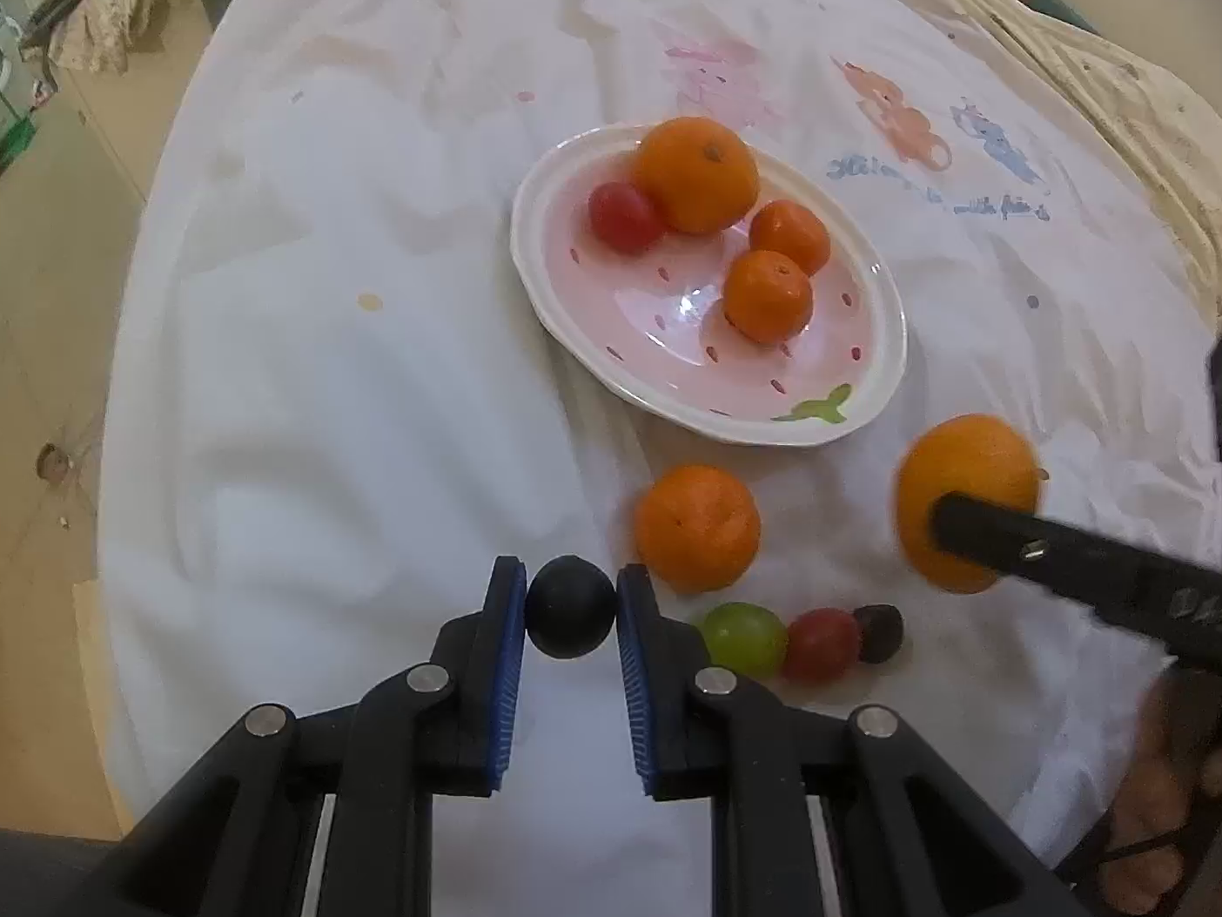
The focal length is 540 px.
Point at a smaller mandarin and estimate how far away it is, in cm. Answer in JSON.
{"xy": [698, 526], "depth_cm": 16.8}
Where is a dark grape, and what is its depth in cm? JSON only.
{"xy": [570, 607], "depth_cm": 11.1}
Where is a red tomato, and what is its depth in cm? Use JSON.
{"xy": [824, 643], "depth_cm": 16.3}
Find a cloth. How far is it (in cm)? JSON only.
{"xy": [322, 372], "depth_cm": 17.8}
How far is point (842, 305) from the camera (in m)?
0.249
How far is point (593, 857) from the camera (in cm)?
13.1
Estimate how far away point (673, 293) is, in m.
0.243
